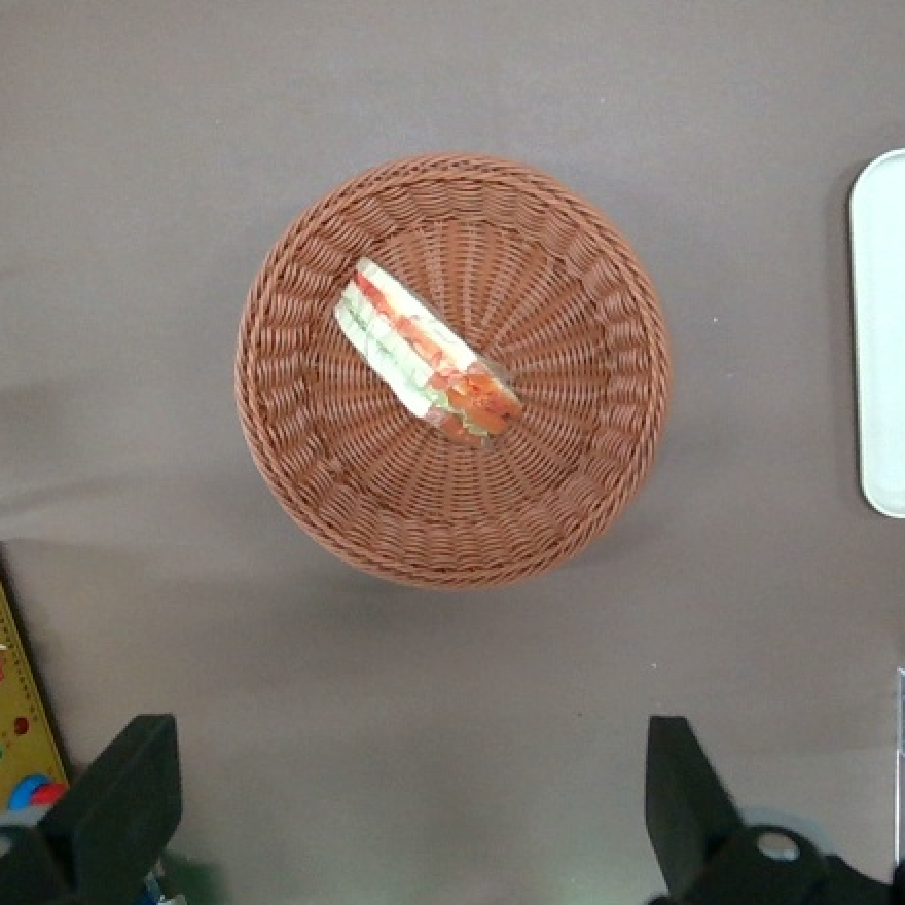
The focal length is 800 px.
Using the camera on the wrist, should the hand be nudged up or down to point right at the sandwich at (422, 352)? up
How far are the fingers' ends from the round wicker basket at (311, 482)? 0.425 m
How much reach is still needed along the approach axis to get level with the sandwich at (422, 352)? 0.329 m
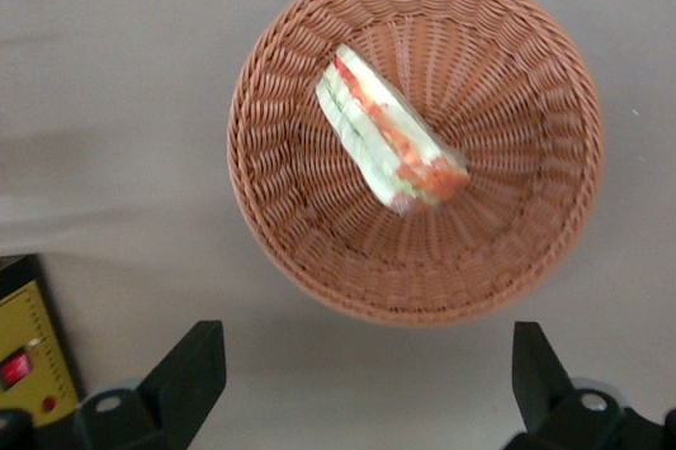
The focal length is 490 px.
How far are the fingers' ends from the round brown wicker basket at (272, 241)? 0.262 m
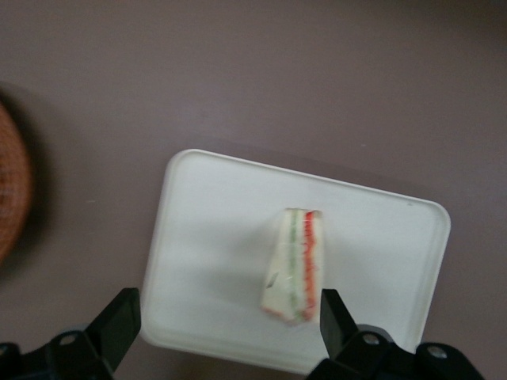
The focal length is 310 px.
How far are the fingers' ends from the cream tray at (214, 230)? 0.246 m
